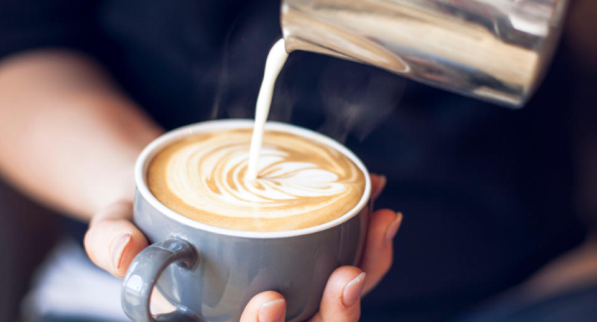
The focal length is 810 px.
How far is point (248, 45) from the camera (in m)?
0.41
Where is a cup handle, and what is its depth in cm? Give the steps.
Position in the image: (150, 276)
Edge pixels: (135, 321), (176, 238)
Apparent span = sqrt((176 - 135)^2 + (321 - 238)^2) = 93 px
True span: about 3.1 cm
Depth = focal length * true span / apparent span = 810 * 3.1 / 93 = 27.0 cm
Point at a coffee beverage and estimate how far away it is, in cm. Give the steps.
Position in the image: (264, 198)
Edge pixels: (147, 174), (363, 187)
Apparent span = sqrt((363 - 147)^2 + (187 - 174)^2) = 216 px
True span: about 8.8 cm
Depth = focal length * true span / apparent span = 810 * 8.8 / 216 = 33.0 cm
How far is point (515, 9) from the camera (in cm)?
25.3
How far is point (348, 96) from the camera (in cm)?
44.2
